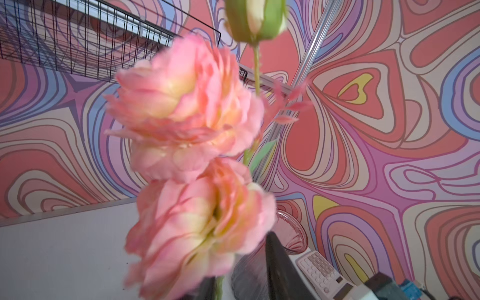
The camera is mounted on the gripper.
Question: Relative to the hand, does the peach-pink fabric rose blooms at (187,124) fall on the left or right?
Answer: Left

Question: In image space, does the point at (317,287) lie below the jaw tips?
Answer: Yes

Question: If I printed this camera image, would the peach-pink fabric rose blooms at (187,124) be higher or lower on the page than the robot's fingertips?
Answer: Higher

